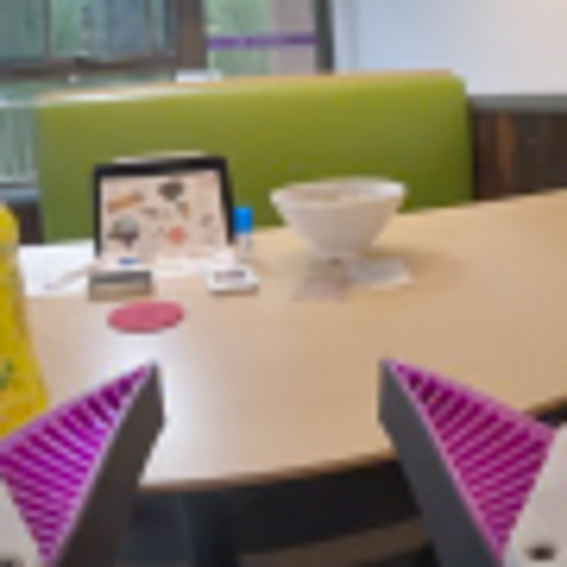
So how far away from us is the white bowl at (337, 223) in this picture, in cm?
78 cm.

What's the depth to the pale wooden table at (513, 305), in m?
0.60 m.

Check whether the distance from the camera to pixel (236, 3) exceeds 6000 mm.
No.

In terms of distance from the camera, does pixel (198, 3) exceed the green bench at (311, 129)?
Yes.

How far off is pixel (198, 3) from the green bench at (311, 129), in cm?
194 cm.

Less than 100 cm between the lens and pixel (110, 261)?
Yes.

